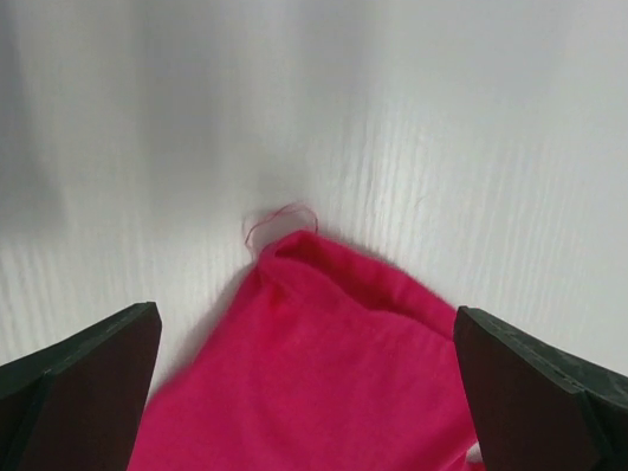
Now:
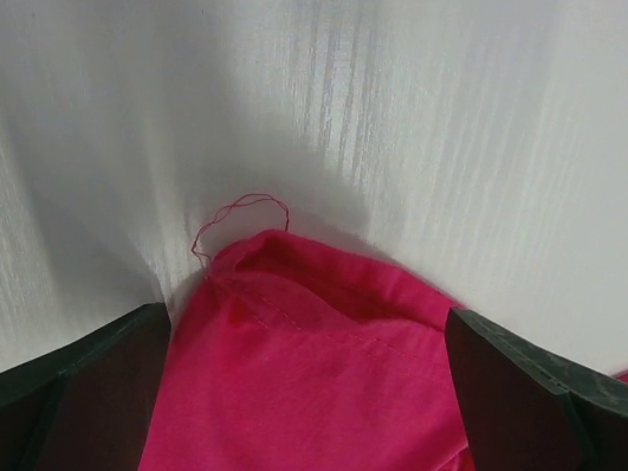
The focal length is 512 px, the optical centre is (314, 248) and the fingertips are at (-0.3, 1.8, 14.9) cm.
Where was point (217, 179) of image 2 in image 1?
[265, 193]
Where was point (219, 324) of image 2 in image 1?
[261, 305]
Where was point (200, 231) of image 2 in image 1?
[251, 229]
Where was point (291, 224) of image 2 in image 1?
[319, 229]
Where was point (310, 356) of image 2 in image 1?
[333, 343]
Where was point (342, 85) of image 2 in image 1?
[358, 132]
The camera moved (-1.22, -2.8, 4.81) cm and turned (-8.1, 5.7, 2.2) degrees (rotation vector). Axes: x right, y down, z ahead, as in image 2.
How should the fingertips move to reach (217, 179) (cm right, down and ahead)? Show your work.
Same point in image 1: (265, 193)
Lens distortion: small
With the camera's turn undone = (265, 193) rotated by (8.1, -5.7, -2.2) degrees = (207, 120)
Parallax in y = 120 - 179 = -59 px
Pixels from centre = 120 - 248 = -128 px
Depth = (focal length * move down - pixels from centre * move ahead) / parallax = (512 * (-2.8) - (-128) * 4.81) / (-59) = (-1433.6 - (-615.68)) / (-59) = -817.92 / (-59) = 13.9 cm
Right of the camera = (x - centre x) * depth / focal length = (217 - 314) * 13.9 / 512 = -2.6 cm
Down from the camera = (y - centre y) * depth / focal length = (179 - 248) * 13.9 / 512 = -1.9 cm
From the fingertips = (right, down, depth) - fingertips = (-2.6, -1.9, 13.9) - (-0.3, 1.8, 14.9) = (-2.3, -3.7, -1.0) cm
If I closed now, would that point be between the fingertips? no
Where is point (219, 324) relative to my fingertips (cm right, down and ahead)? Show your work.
Same point in image 1: (261, 305)
Lens distortion: small
With the camera's turn undone = (261, 305) rotated by (8.1, -5.7, -2.2) degrees = (210, 236)
Parallax in y = 236 - 324 = -88 px
Pixels from centre = 236 - 248 = -12 px
Depth = (focal length * move down - pixels from centre * move ahead) / parallax = (512 * (-2.8) - (-12) * 4.81) / (-88) = (-1433.6 - (-57.72)) / (-88) = -1375.88 / (-88) = 15.6 cm
Right of the camera = (x - centre x) * depth / focal length = (219 - 314) * 15.6 / 512 = -2.9 cm
Down from the camera = (y - centre y) * depth / focal length = (324 - 248) * 15.6 / 512 = 2.3 cm
From the fingertips = (right, down, depth) - fingertips = (-2.9, 2.3, 15.6) - (-0.3, 1.8, 14.9) = (-2.6, 0.5, 0.7) cm
If I closed now, would that point be between the fingertips? maybe
